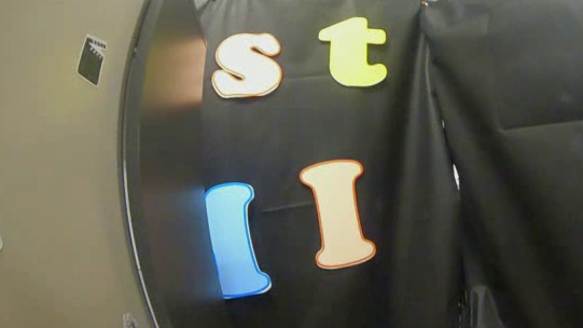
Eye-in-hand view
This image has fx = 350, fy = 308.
Question: distance camera the surface at (x=221, y=227)
Measure in cm. Answer in JSON.
Answer: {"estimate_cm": 75.8}

Question: Which lies at a shorter distance from the camera: the surface at (x=464, y=318) or the surface at (x=176, y=50)? Answer in JSON.
Answer: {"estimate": "surface at (x=176, y=50)"}

Question: How far away does the surface at (x=359, y=292) sit from the point where this was shot? Measure in cm. Answer in JSON.
Answer: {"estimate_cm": 79.5}

Question: Check whether the distance from the camera to the surface at (x=364, y=90) exceeds 200 cm. Answer in JSON.
Answer: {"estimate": false}

Question: For this image, is the surface at (x=186, y=112) less than 100 cm away from the camera? Answer in JSON.
Answer: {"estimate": true}

